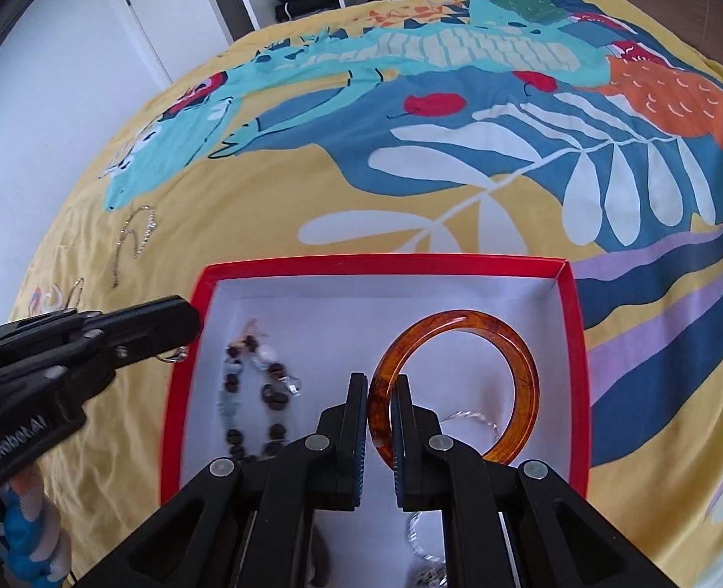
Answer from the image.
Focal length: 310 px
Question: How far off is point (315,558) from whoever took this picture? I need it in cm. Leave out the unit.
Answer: 11.8

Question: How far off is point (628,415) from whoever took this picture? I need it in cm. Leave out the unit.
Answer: 10.8

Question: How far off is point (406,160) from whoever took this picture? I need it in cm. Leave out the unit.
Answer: 22.1

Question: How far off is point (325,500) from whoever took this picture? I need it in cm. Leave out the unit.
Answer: 6.5

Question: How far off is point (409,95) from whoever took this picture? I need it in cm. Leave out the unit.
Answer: 27.9

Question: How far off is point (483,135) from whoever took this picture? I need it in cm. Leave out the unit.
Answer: 20.4

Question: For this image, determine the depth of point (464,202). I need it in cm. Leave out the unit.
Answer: 19.3

